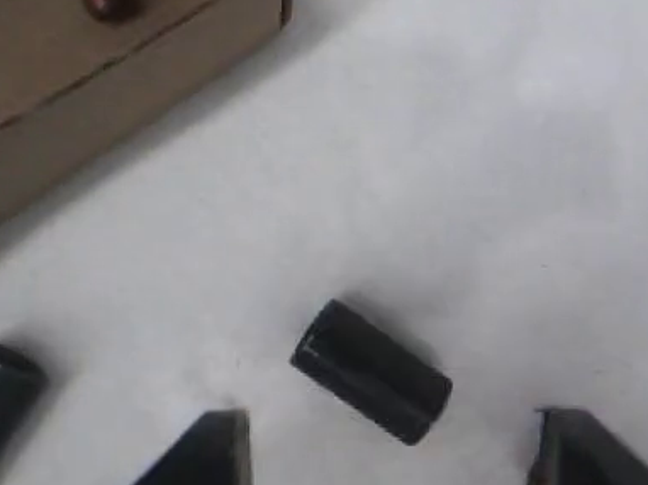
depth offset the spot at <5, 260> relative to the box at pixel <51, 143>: 3 centimeters.
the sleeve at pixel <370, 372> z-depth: 18 centimeters.
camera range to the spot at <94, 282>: 20 centimeters.
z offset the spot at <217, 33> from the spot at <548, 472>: 6 centimeters.
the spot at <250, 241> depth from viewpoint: 20 centimeters.
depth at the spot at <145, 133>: 20 centimeters.
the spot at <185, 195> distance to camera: 20 centimeters.
